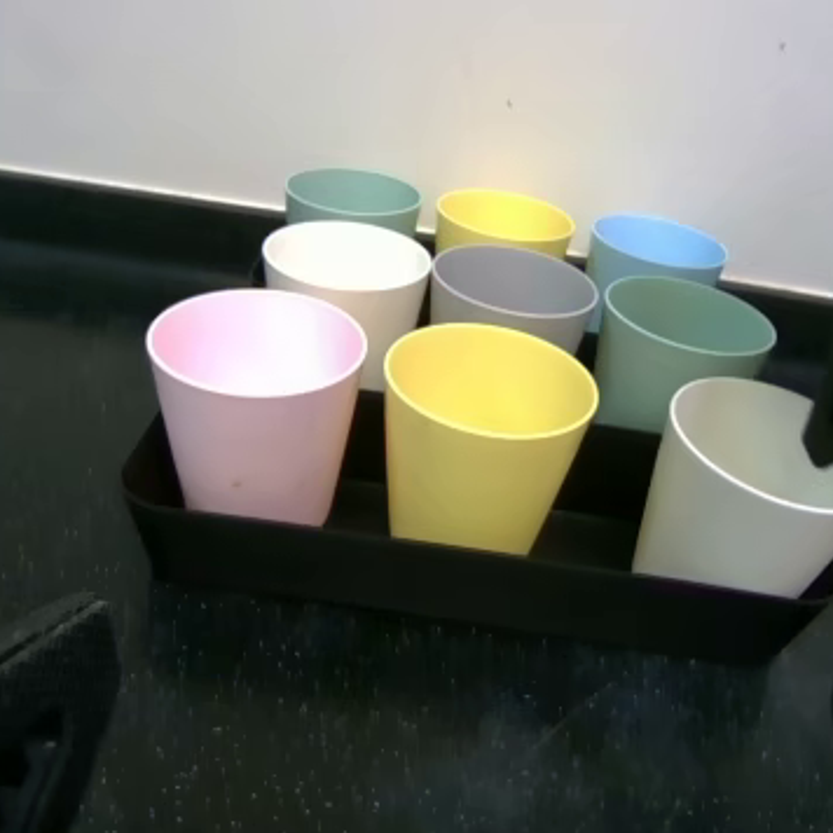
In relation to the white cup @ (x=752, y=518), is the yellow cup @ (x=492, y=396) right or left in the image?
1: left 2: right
1
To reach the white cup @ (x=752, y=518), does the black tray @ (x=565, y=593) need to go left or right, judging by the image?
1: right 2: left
1
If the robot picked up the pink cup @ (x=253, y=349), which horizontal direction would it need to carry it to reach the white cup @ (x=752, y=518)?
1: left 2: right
2
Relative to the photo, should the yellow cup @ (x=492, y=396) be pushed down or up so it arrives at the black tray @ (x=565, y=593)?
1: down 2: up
1
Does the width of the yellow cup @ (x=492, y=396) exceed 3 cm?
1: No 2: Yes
2
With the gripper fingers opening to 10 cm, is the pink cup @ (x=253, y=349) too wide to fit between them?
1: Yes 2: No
2
